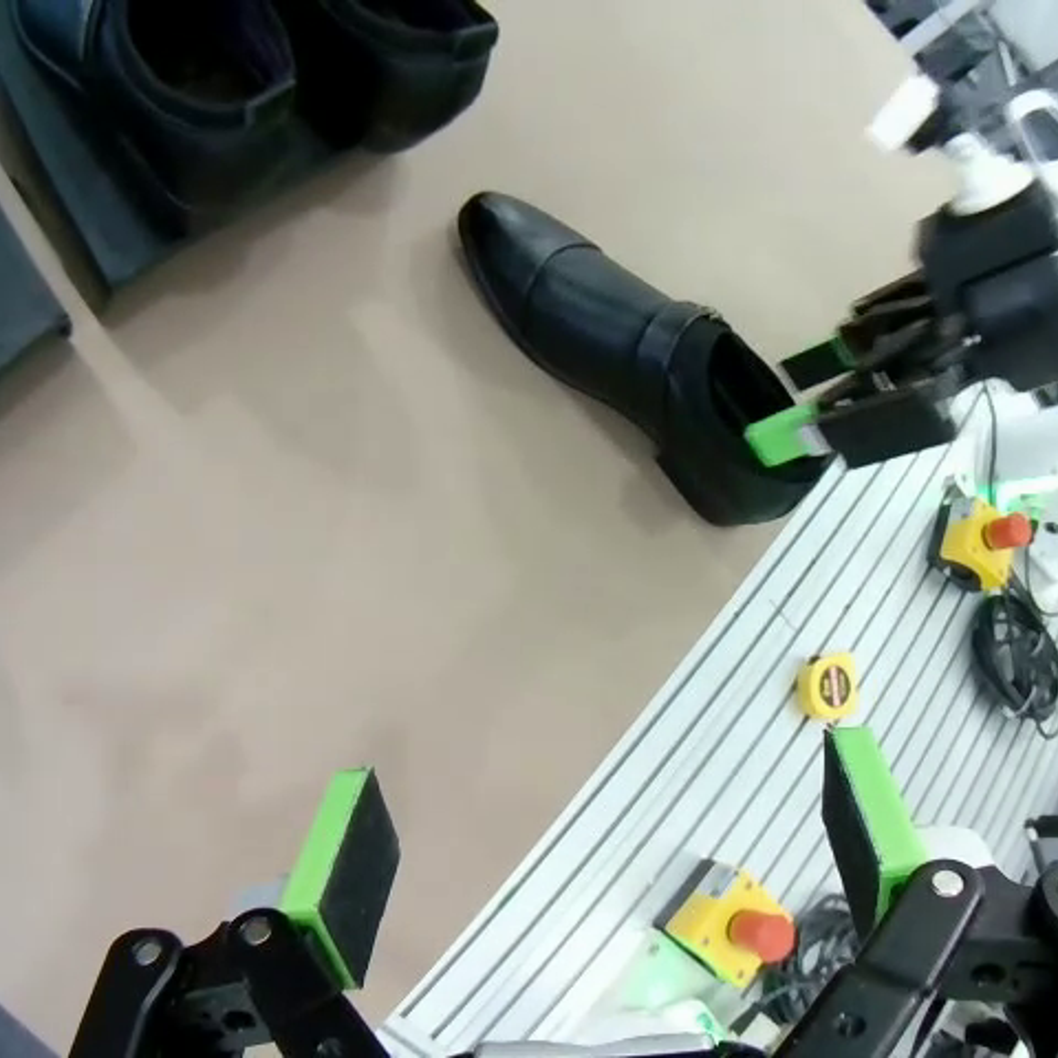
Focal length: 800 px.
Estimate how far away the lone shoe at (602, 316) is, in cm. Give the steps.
True span ≈ 27.2 cm
Endpoints: (471, 197), (801, 499)
Span in the image = √((801 - 471)² + (499 - 197)²) = 447 px
Distance from the camera = focal length × true span / span in the image = 800 × 27.2 / 447 = 48.7 cm
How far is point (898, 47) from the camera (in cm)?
79.7
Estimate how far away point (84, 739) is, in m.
0.332
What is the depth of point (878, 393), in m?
0.333
